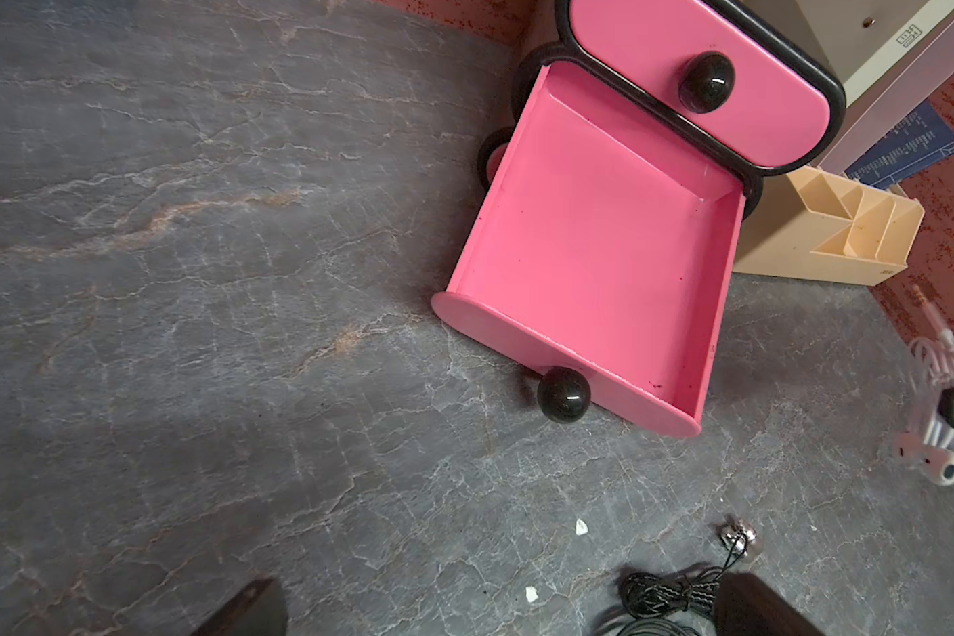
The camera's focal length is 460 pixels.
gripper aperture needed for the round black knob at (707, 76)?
roughly 0.029 meters

